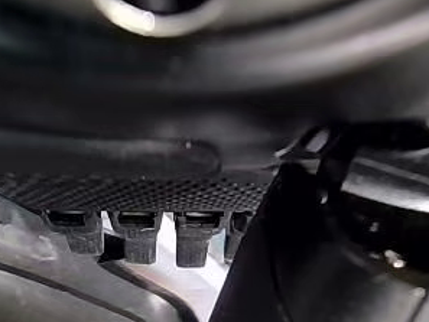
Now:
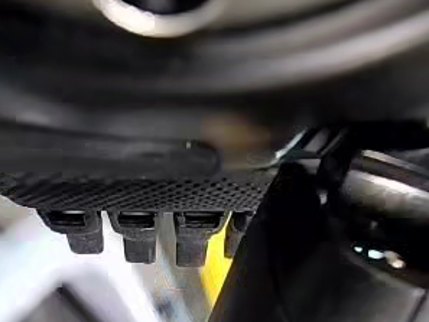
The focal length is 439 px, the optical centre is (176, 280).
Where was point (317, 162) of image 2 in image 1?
on the gripper
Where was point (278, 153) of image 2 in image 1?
on the gripper
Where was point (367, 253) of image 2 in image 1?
on the gripper
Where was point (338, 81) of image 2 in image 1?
on the gripper
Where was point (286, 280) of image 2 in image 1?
on the gripper
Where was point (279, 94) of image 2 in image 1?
on the gripper
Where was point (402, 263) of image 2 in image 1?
on the gripper
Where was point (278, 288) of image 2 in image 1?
on the gripper
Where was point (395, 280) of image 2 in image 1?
on the gripper
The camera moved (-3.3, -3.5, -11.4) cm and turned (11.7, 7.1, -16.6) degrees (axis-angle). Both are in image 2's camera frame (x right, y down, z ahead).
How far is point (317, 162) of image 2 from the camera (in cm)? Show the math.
In image 1: it moves with the camera, so can't triangulate
Depth ≈ 6.3 cm
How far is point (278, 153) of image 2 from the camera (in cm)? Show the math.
In image 1: it moves with the camera, so can't triangulate
Depth ≈ 5.9 cm
